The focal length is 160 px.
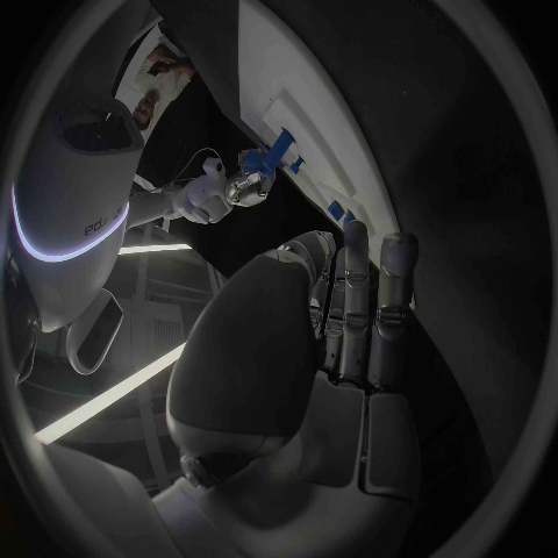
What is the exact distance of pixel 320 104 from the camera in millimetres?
78

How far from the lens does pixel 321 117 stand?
9.1 centimetres

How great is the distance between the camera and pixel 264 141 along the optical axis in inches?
8.80

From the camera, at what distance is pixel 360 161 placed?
0.096m

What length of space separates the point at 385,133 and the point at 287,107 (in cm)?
7.8

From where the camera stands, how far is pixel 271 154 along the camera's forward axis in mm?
156

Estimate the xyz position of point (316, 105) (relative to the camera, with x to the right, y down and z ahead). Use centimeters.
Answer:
(2.4, -9.6, 8.2)

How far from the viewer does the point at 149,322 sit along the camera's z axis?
1.854 metres

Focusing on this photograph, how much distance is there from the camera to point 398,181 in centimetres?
8.6

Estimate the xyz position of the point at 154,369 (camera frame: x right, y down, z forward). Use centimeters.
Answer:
(-122.4, 68.8, 113.8)

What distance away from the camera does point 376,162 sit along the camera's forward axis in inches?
3.57

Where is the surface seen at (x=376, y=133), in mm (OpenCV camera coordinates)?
(57, -72, 71)

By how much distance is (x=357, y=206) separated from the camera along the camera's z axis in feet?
0.533

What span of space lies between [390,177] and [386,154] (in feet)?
0.064
